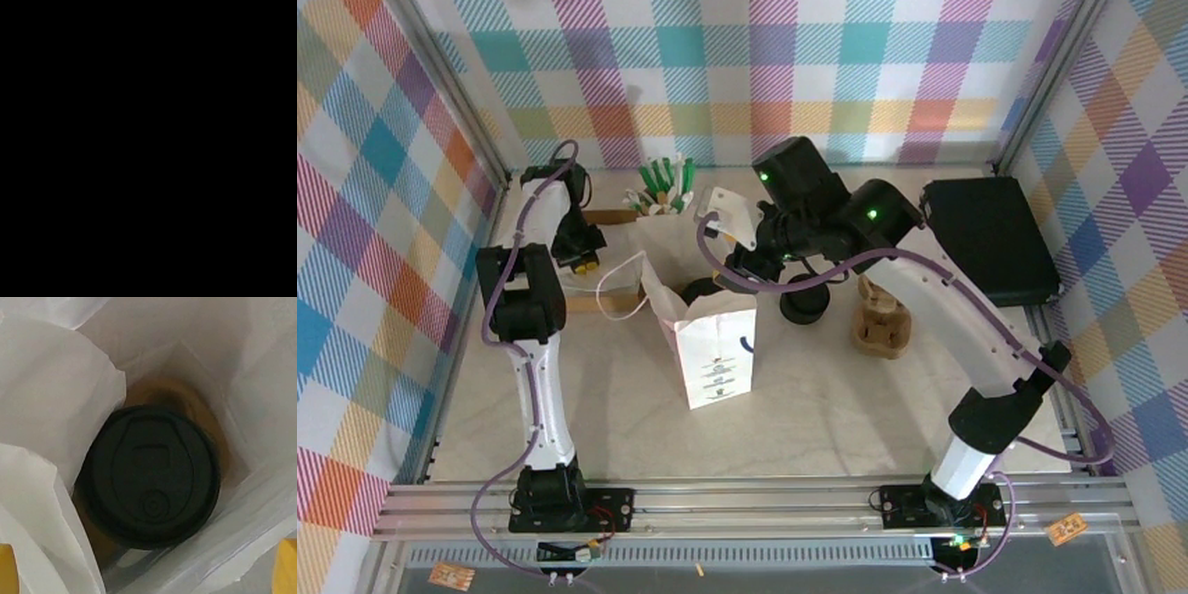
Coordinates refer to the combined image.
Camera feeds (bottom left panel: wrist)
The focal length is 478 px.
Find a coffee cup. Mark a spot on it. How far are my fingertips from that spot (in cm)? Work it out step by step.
Where the fingertips would meet: at (145, 569), depth ≈ 9.3 cm
Coffee cup: at (149, 477), depth ≈ 28.0 cm
Ahead = object depth − fingertip depth = 28.0 − 9.3 = 18.7 cm
Right of the fingertips ≈ 0.6 cm
Down from the fingertips ≈ 1.6 cm
Straight-line distance = √(ahead² + right² + down²) = √(18.7² + 0.6² + 1.6²) = 18.8 cm
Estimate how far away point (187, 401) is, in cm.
38.9
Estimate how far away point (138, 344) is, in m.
0.33
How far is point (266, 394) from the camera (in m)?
0.28
